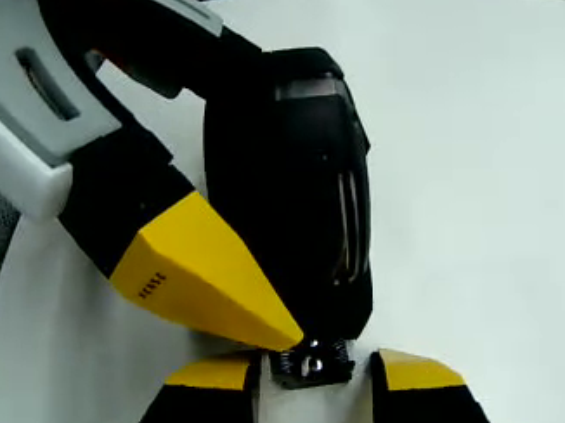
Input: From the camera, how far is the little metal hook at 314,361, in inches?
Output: It's 4.4 in away.
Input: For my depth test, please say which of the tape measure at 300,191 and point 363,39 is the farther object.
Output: Point 363,39 is further away.
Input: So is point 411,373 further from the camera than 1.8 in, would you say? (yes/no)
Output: Yes.
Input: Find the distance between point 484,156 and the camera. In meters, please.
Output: About 0.180 m from the camera.
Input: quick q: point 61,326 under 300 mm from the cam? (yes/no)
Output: Yes.
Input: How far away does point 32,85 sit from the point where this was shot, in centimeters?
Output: Close to 6.9 cm.
